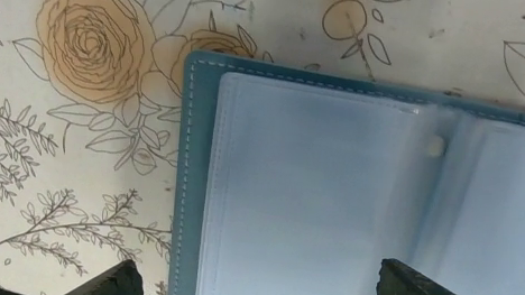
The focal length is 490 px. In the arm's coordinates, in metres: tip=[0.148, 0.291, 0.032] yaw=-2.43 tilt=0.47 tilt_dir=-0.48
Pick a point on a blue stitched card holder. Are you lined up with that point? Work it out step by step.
Blue stitched card holder: at (346, 173)
Spot straight below the gripper: (269, 245)
Gap right in the image: about 0.024 m
Gap up in the image: about 0.028 m
Image right, in the arm's axes = (cos(yaw), sin(yaw)) = (cos(-2.43), sin(-2.43)) = (-0.757, -0.653)
Image up, in the arm's axes = (-sin(yaw), cos(yaw)) = (0.653, -0.757)
Move = gap right * image right + gap up * image up = 0.024 * (-0.757, -0.653) + 0.028 * (0.653, -0.757) = (0.000, -0.037) m
Target = tip + move = (0.148, 0.291) + (0.000, -0.037) = (0.148, 0.254) m
Length of the move = sqrt(0.000^2 + (-0.037)^2) = 0.037 m
Lined up (within 0.02 m)? 0.037 >= 0.02, so no
